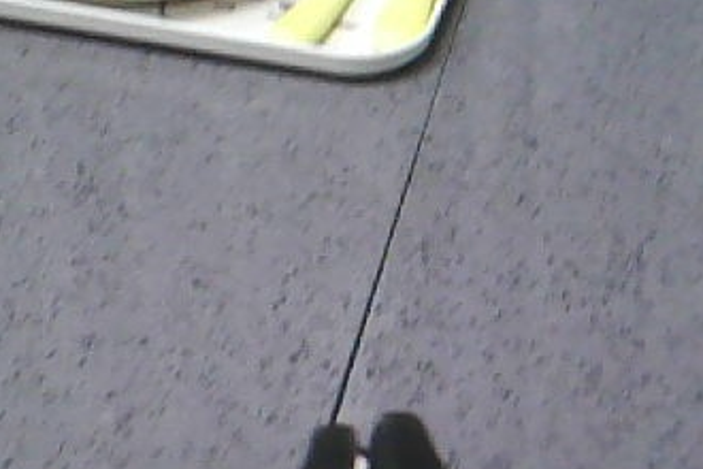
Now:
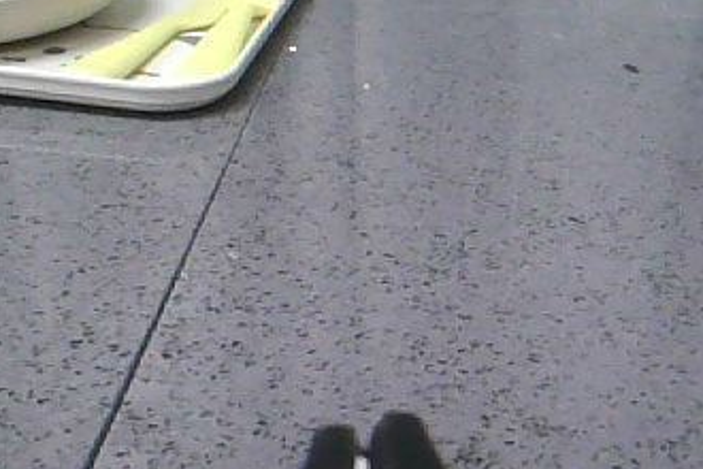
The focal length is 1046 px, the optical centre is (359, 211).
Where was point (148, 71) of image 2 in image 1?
[346, 21]
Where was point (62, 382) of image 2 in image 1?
[285, 400]
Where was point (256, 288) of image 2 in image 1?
[447, 300]
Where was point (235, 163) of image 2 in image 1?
[427, 141]
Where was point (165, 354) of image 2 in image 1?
[368, 374]
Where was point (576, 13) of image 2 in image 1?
out of view
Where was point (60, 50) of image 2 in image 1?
out of view
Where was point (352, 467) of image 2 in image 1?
on the gripper
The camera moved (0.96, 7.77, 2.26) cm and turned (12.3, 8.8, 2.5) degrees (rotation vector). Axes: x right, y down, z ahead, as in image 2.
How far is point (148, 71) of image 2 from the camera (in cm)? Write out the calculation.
In image 1: (346, 21)
Lens distortion: small
Corrected for the turn = (346, 21) rotated by (-12.3, -8.8, -2.5) degrees = (181, 251)
Shift in y = 251 - 71 = 180 px
Pixels from centre = 251 - 211 = 40 px
Depth = (focal length × move down - pixels from centre × move ahead) / shift = (1046 × 7.77 - 40 × 2.26) / 180 = (8127.42 - 90.4) / 180 = 8037.02 / 180 = 44.7 cm
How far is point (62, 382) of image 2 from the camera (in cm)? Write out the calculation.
In image 1: (285, 400)
Lens distortion: small
Corrected for the turn = (285, 400) rotated by (-12.3, -8.8, -2.5) degrees = (124, 660)
Shift in y = 660 - 382 = 278 px
Pixels from centre = 660 - 211 = 449 px
Depth = (focal length × move down - pixels from centre × move ahead) / shift = (1046 × 7.77 - 449 × 2.26) / 278 = (8127.42 - 1014.74) / 278 = 7112.68 / 278 = 25.6 cm
